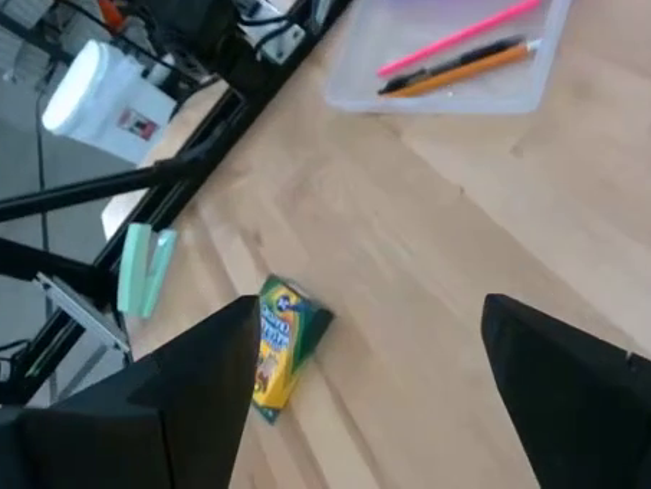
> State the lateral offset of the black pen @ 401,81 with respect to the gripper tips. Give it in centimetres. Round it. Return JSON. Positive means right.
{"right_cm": 6}
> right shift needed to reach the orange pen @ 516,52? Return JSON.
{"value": true}
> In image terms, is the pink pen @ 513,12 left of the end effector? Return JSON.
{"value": false}
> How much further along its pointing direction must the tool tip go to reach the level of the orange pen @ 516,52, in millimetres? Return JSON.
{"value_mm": 317}
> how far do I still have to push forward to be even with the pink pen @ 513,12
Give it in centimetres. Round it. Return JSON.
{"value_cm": 35}
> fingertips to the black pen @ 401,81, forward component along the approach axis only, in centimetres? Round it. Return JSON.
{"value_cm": 38}
